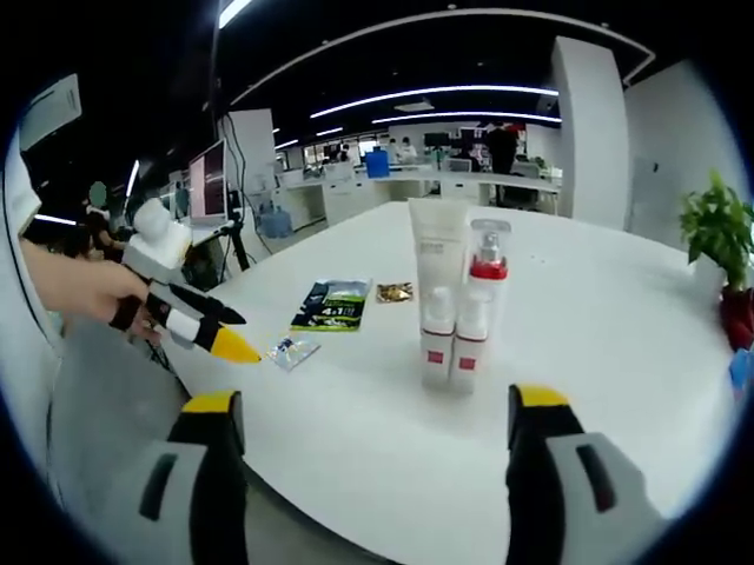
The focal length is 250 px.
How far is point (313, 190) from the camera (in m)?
3.731
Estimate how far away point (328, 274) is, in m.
0.525
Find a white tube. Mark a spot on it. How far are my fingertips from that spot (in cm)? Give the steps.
Where the fingertips would meet: at (395, 381), depth ≈ 12.8 cm
White tube: at (438, 220), depth ≈ 21.6 cm
Forward = object depth − fingertip depth = 21.6 − 12.8 = 8.8 cm
Right of the fingertips ≈ 4.7 cm
Down from the fingertips ≈ -11.0 cm
Distance = √(forward² + right² + down²) = √(8.8² + 4.7² + (-11.0)²) = 14.9 cm
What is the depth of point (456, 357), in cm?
21.0
